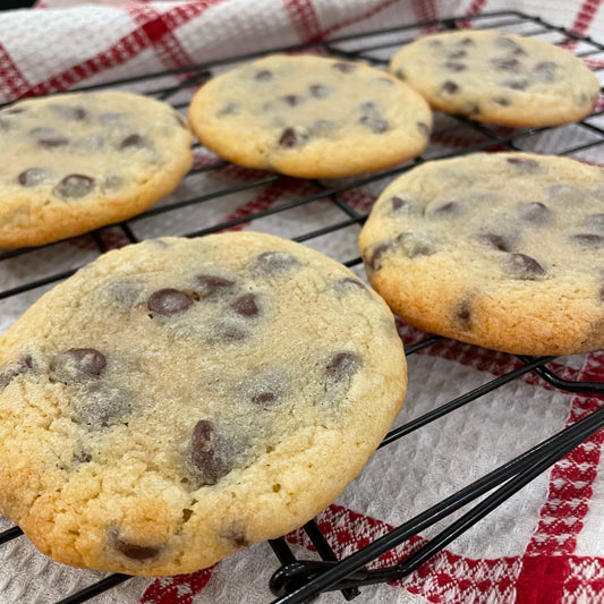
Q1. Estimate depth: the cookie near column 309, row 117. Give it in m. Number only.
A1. 0.275

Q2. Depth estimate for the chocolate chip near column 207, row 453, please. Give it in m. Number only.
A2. 0.180

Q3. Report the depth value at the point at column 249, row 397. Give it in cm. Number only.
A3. 19.0

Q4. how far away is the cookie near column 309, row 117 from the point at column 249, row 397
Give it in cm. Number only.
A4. 11.1

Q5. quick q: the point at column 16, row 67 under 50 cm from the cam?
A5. yes

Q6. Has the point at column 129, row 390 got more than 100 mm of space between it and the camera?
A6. yes

